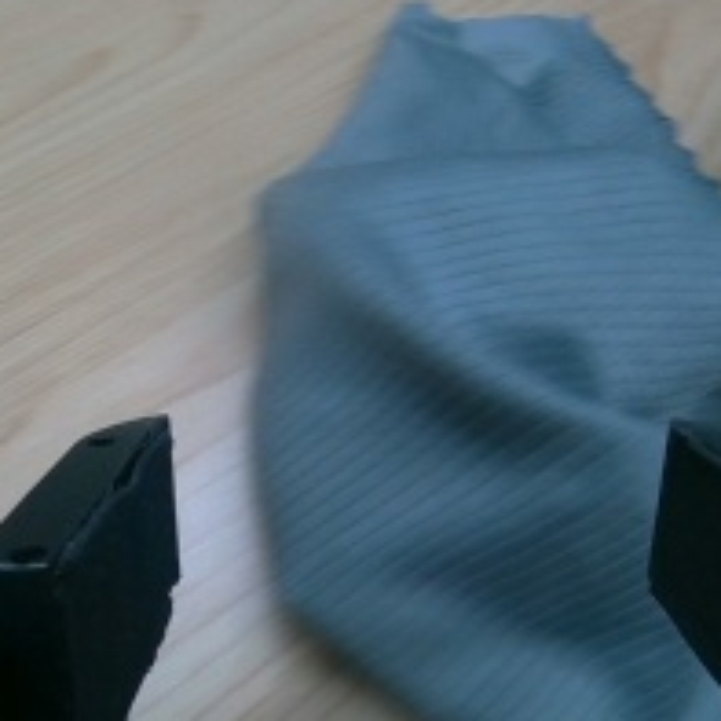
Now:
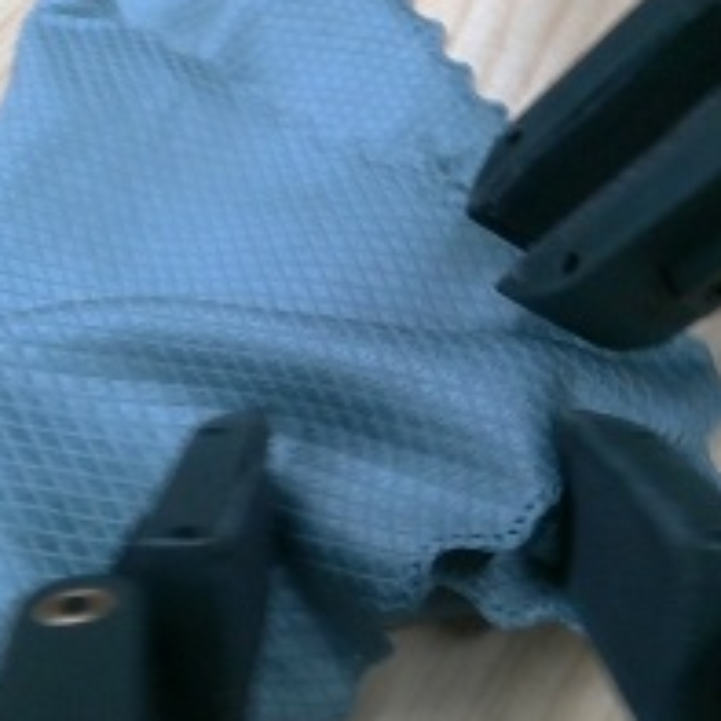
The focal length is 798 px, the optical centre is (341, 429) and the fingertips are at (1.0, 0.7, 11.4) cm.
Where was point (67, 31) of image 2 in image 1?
[427, 41]
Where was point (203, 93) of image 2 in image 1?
[519, 108]
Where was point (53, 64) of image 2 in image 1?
[417, 54]
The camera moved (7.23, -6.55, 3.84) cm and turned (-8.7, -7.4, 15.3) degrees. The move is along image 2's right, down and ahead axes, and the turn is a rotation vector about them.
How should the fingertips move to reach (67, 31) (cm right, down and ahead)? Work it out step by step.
Match in image 1: (427, 41)
Lens distortion: small
With the camera's turn undone = (427, 41) rotated by (8.7, 7.4, -15.3) degrees = (410, -153)
Parallax in x = 410 - 67 = 343 px
Pixels from centre = 410 - 341 = 69 px
Depth = (focal length * move right - pixels from centre * move ahead) / parallax = (798 * 7.23 - 69 * 3.84) / 343 = (5769.54 - 264.96) / 343 = 5504.58 / 343 = 16.0 cm
Right of the camera = (x - centre x) * depth / focal length = (67 - 341) * 16.0 / 798 = -5.5 cm
Down from the camera = (y - centre y) * depth / focal length = (31 - 429) * 16.0 / 798 = -8.0 cm
Offset = (right, down, depth) - fingertips = (-5.5, -8.0, 16.0) - (1.0, 0.7, 11.4) = (-6.5, -8.7, 4.6) cm
Between the fingers? no
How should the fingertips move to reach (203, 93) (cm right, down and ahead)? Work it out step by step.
Match in image 1: (519, 108)
Lens distortion: small
With the camera's turn undone = (519, 108) rotated by (8.7, 7.4, -15.3) degrees = (529, -112)
Parallax in x = 529 - 203 = 326 px
Pixels from centre = 529 - 341 = 188 px
Depth = (focal length * move right - pixels from centre * move ahead) / parallax = (798 * 7.23 - 188 * 3.84) / 326 = (5769.54 - 721.92) / 326 = 5047.62 / 326 = 15.5 cm
Right of the camera = (x - centre x) * depth / focal length = (203 - 341) * 15.5 / 798 = -2.7 cm
Down from the camera = (y - centre y) * depth / focal length = (93 - 429) * 15.5 / 798 = -6.5 cm
Offset = (right, down, depth) - fingertips = (-2.7, -6.5, 15.5) - (1.0, 0.7, 11.4) = (-3.7, -7.2, 4.1) cm
Between the fingers? no
